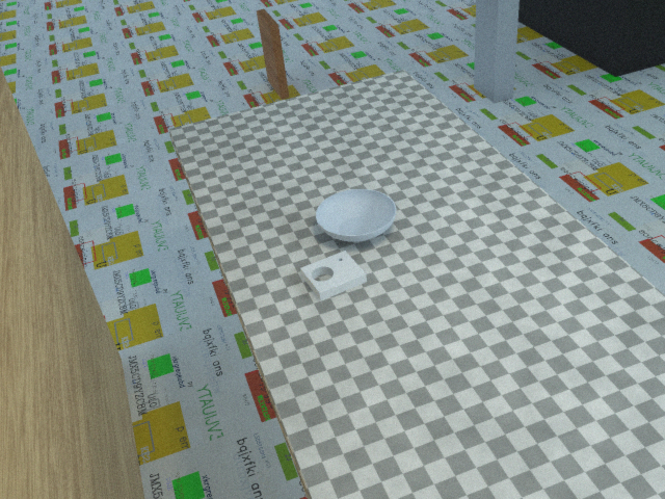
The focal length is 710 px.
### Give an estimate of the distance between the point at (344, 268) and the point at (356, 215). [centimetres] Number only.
15.5

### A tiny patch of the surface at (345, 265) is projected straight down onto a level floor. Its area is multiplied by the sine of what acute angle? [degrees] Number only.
88

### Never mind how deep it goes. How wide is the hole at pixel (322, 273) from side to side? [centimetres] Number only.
3.5

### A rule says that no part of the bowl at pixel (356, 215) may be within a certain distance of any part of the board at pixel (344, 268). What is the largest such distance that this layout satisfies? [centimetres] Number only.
1.7

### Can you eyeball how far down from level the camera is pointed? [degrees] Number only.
38

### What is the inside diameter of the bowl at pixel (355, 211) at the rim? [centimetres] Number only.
12.9

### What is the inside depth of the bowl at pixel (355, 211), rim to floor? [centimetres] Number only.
3.4

